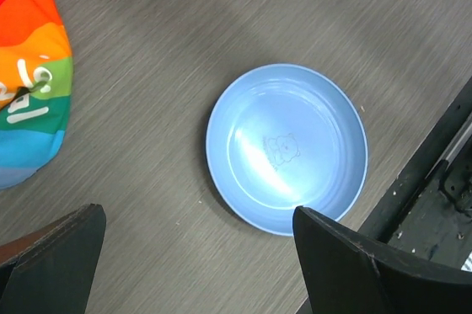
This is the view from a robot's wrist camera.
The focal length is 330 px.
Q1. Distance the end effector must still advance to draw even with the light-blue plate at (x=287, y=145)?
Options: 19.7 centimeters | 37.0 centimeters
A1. 19.7 centimeters

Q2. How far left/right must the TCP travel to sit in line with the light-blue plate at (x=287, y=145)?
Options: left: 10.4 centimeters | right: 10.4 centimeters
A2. right: 10.4 centimeters

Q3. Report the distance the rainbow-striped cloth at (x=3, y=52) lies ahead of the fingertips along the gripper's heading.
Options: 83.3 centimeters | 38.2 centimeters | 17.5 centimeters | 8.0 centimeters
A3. 17.5 centimeters

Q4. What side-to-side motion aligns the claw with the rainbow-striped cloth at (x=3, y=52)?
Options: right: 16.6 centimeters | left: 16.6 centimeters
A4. left: 16.6 centimeters

